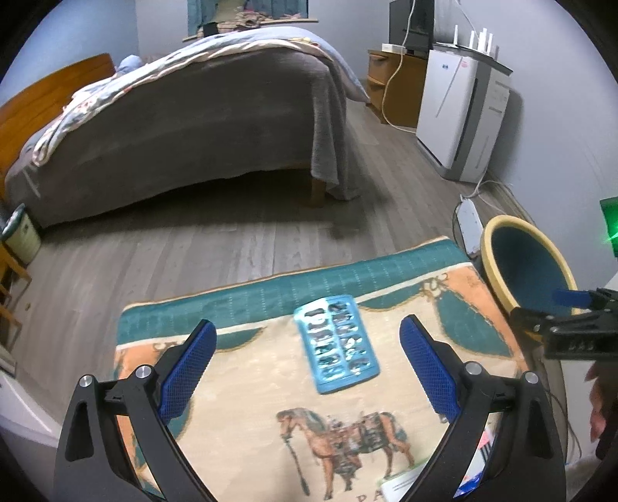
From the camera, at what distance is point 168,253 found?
2.052ft

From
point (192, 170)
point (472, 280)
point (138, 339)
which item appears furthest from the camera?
point (192, 170)

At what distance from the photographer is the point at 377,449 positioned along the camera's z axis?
166 mm

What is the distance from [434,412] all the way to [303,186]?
76.6cm

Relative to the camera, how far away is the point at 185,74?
41.8 centimetres

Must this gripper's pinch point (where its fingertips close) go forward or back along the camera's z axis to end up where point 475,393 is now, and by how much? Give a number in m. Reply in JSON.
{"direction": "back", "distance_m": 0.079}

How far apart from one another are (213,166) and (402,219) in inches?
23.48

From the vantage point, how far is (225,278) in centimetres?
57.4

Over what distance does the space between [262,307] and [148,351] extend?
6.06 inches

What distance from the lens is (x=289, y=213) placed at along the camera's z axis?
2.373 ft

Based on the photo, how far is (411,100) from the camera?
3.760ft

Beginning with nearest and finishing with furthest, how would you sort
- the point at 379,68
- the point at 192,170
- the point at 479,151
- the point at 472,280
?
the point at 472,280 → the point at 192,170 → the point at 479,151 → the point at 379,68

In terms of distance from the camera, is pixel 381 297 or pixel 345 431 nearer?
pixel 345 431

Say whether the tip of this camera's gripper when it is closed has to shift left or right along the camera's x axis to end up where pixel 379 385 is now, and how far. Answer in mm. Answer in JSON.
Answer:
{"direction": "right", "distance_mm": 72}

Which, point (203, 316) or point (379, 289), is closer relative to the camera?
point (203, 316)

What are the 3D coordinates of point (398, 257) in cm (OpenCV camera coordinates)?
(11.7, 0.3, 29.8)

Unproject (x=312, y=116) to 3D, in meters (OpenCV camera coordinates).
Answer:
(0.008, -0.336, 0.507)

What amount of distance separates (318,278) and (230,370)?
0.15 metres

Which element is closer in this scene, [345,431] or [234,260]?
[345,431]

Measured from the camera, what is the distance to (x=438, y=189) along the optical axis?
0.83 m

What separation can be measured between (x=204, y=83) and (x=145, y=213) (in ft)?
1.79

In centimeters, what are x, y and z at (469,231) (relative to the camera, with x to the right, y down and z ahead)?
(50.9, -7.7, 62.9)

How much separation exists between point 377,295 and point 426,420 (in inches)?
6.21

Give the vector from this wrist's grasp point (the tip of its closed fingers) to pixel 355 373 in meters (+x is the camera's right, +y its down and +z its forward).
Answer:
(0.047, 0.084, 0.084)

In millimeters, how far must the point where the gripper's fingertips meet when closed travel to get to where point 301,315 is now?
125

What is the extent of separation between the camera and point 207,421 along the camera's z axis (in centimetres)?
18.2

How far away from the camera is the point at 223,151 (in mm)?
572
